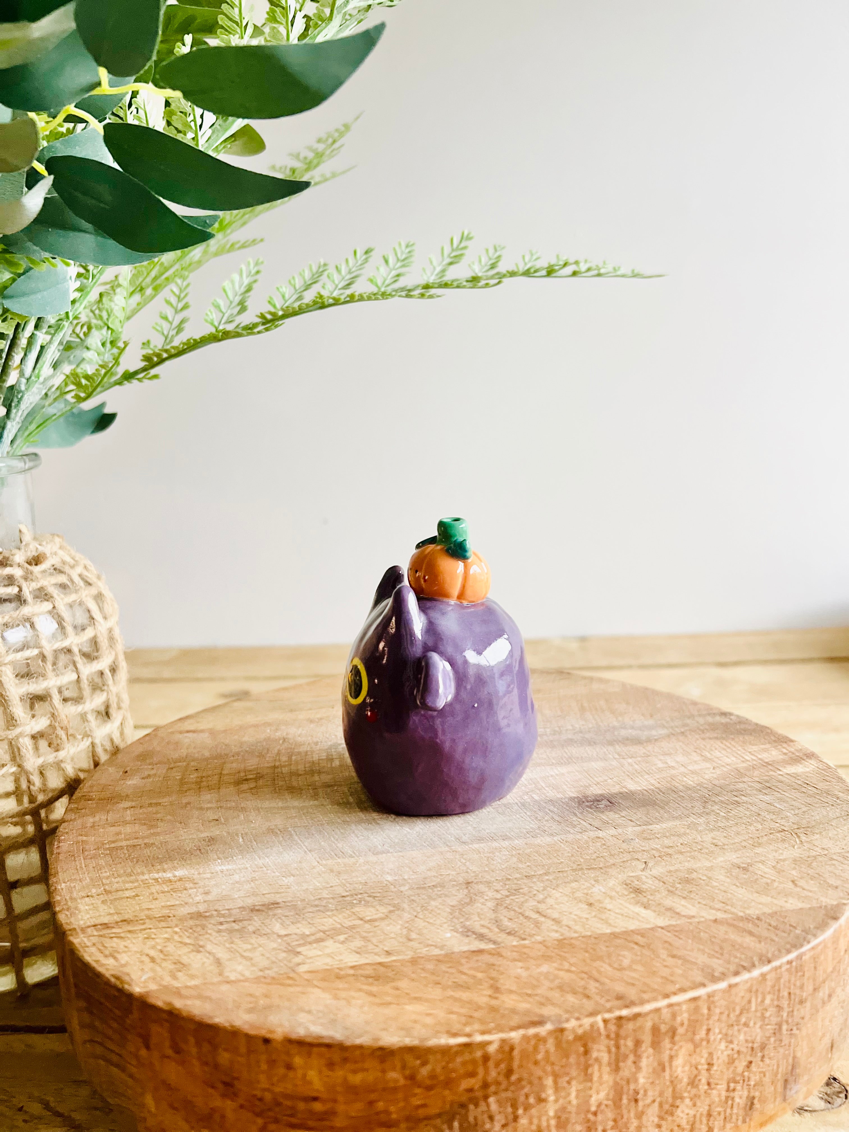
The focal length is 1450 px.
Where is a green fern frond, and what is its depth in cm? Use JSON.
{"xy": [379, 291], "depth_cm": 37.8}
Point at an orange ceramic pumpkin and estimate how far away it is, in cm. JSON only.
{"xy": [448, 567], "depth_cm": 38.4}
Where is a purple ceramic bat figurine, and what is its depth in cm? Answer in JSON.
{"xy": [437, 686], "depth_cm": 36.7}
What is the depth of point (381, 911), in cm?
33.6
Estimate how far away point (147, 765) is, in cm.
41.1
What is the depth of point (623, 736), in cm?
42.8
